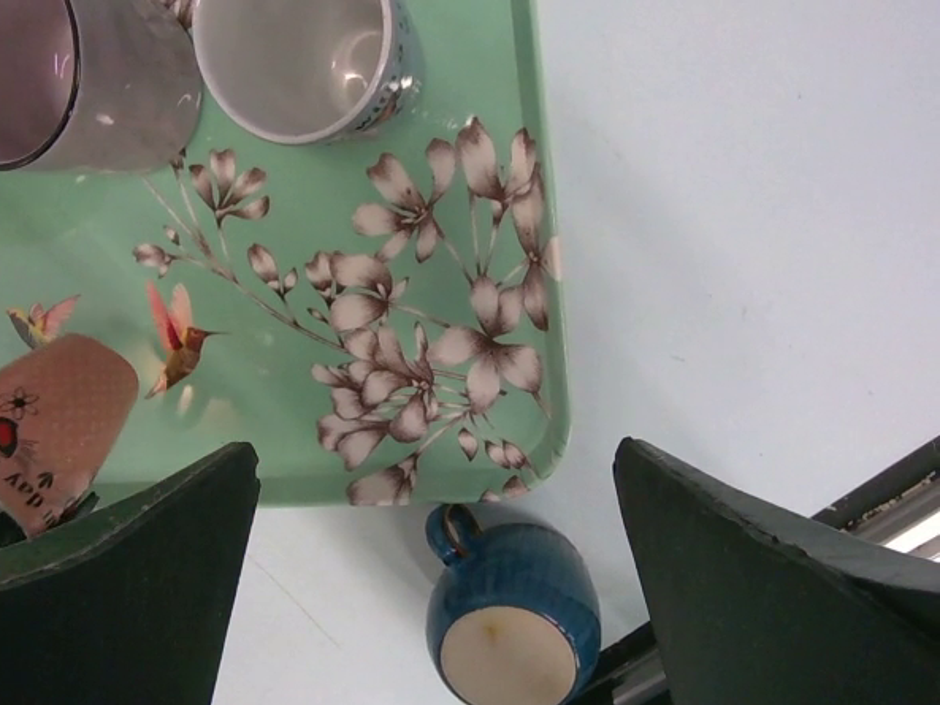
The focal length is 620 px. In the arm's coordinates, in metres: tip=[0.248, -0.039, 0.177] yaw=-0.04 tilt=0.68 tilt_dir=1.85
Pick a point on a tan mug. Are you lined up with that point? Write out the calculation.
Tan mug: pixel (18, 444)
Where the gripper would land, going straight down: (519, 341)
Error right in the image ≈ -0.185 m
Error up in the image ≈ -0.029 m
Image right, in the arm's axes = (cos(yaw), sin(yaw)) = (cos(-0.04), sin(-0.04)) = (0.999, -0.040)
Image up, in the arm's axes = (-sin(yaw), cos(yaw)) = (0.040, 0.999)
Move = error right × image right + error up × image up = -0.185 × (0.999, -0.040) + (-0.029) × (0.040, 0.999) = (-0.186, -0.022) m
Target = tip + move = (0.248, -0.039) + (-0.186, -0.022) = (0.062, -0.061) m
Distance to move = √((-0.186)² + (-0.022)²) = 0.187 m
Lined up (within 0.02 m)? 0.187 ≥ 0.02, so no
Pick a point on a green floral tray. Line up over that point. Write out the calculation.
Green floral tray: pixel (374, 278)
Where the gripper would land, going straight down: (519, 341)
Error right in the image ≈ -0.071 m
Error up in the image ≈ 0.029 m
Image right, in the arm's axes = (cos(yaw), sin(yaw)) = (cos(-0.04), sin(-0.04)) = (0.999, -0.040)
Image up, in the arm's axes = (-sin(yaw), cos(yaw)) = (0.040, 0.999)
Move = error right × image right + error up × image up = -0.071 × (0.999, -0.040) + 0.029 × (0.040, 0.999) = (-0.070, 0.032) m
Target = tip + move = (0.248, -0.039) + (-0.070, 0.032) = (0.178, -0.007) m
Distance to move = √((-0.070)² + 0.032²) = 0.077 m
Lined up already (within 0.02 m)? 0.077 ≥ 0.02, so no
